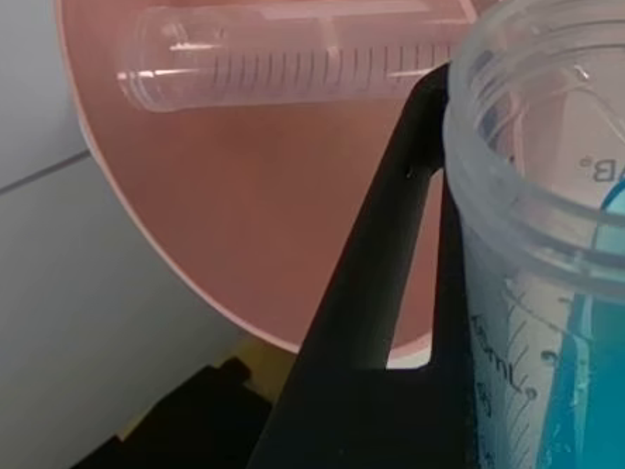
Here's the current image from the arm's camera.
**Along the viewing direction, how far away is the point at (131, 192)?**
0.289 m

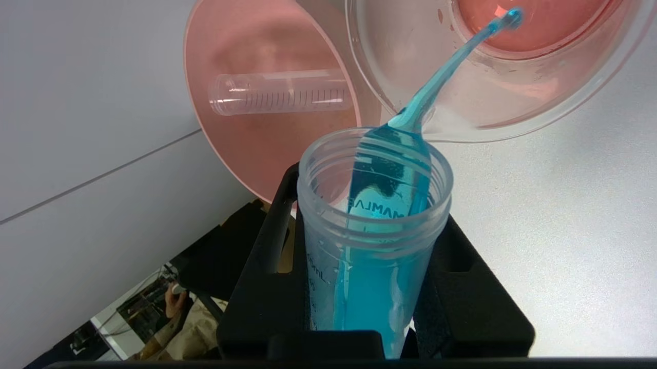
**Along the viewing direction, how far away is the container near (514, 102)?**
0.195 m

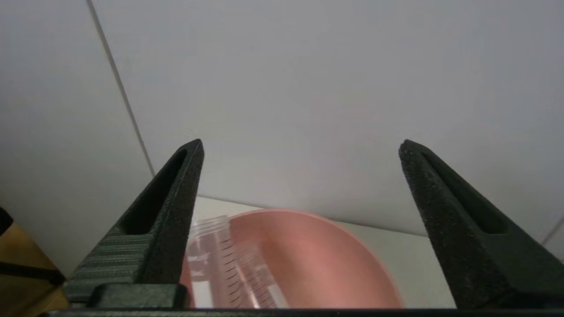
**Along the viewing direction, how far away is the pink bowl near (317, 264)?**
0.229 m

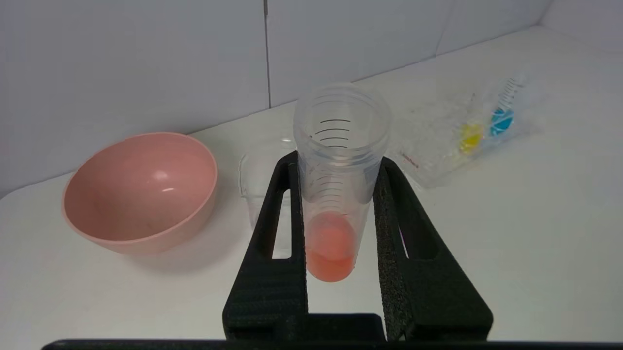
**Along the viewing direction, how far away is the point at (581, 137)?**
0.518 m

